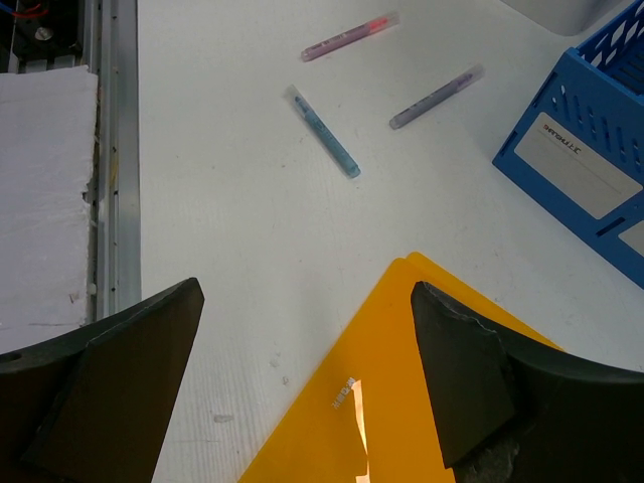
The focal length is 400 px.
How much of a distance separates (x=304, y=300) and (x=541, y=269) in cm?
20.0

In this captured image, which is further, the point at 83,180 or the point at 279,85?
the point at 279,85

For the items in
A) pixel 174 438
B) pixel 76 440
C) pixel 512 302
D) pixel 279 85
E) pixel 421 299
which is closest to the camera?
pixel 76 440

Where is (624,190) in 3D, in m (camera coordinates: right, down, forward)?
(0.215, -0.040, 0.278)

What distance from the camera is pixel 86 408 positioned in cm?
7.8

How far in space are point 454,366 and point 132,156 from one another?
0.377 m

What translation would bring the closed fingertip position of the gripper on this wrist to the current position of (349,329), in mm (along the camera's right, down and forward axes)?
(28, 48, 159)

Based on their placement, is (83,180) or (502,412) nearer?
(502,412)

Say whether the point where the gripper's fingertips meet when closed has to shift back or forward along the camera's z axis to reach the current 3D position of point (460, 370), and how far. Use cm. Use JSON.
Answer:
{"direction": "back", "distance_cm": 4.9}

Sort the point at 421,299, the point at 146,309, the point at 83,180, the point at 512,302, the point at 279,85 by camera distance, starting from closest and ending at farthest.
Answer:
the point at 146,309 → the point at 421,299 → the point at 512,302 → the point at 83,180 → the point at 279,85

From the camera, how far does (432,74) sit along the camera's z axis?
411 millimetres

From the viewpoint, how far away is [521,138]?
0.322 meters

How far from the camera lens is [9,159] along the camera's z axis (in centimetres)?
37.4

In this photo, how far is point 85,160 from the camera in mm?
372

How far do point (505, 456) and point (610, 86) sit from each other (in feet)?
0.853

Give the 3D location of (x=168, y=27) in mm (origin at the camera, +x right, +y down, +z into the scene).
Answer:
(-175, -249, 443)

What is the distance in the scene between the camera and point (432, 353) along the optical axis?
0.125 meters

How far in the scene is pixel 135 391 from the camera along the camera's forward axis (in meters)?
0.099

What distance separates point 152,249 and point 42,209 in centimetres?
11.2

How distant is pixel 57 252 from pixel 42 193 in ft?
0.215

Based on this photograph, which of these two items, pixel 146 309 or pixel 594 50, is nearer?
pixel 146 309

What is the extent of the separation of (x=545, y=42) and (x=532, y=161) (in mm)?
195

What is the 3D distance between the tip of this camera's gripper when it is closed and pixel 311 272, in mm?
179

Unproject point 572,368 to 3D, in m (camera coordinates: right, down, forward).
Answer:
(0.045, 0.022, 0.070)

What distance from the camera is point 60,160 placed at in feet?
1.221

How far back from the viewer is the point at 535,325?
0.309 m

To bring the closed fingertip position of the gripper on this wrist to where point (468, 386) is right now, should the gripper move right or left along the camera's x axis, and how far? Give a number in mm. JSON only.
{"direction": "right", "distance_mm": 42}
